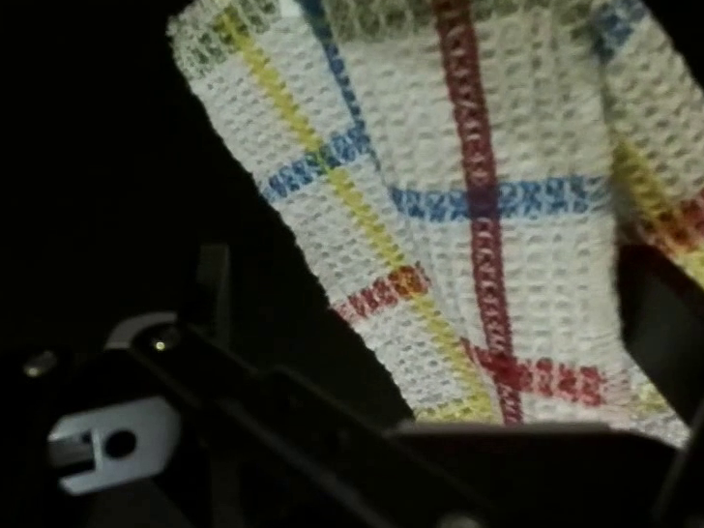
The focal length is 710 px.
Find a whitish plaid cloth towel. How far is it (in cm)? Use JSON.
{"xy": [467, 120], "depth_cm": 15.6}
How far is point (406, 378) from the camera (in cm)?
21.7
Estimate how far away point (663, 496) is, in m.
0.077
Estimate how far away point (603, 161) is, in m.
0.153
